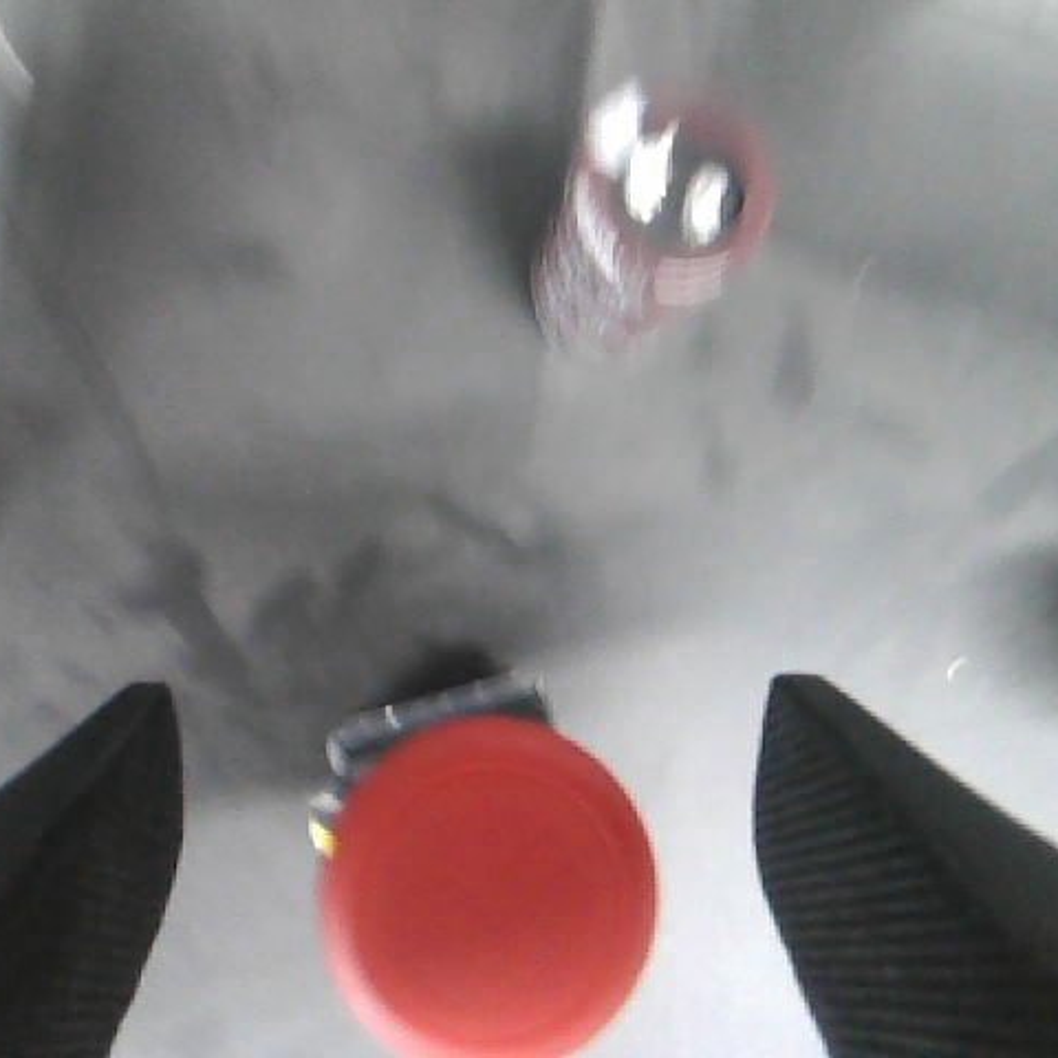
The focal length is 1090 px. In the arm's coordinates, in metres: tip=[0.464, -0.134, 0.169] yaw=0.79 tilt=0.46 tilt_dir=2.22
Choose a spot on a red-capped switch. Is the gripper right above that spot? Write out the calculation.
Red-capped switch: pixel (483, 904)
Where the gripper would land: (469, 736)
Error right in the picture ≈ 0.002 m
Error up in the picture ≈ -0.019 m
Picture right, in the arm's axes = (cos(yaw), sin(yaw)) = (cos(0.79), sin(0.79)) = (0.704, 0.710)
Picture up, in the arm's axes = (-sin(yaw), cos(yaw)) = (-0.710, 0.704)
Move = error right × picture right + error up × picture up = 0.002 × (0.704, 0.710) + (-0.019) × (-0.710, 0.704) = (0.015, -0.012) m
Goal = tip + move = (0.464, -0.134) + (0.015, -0.012) = (0.479, -0.146) m
Distance to move = √(0.015² + (-0.012)²) = 0.019 m
Lined up (within 0.02 m)? 0.019 < 0.02, so yes
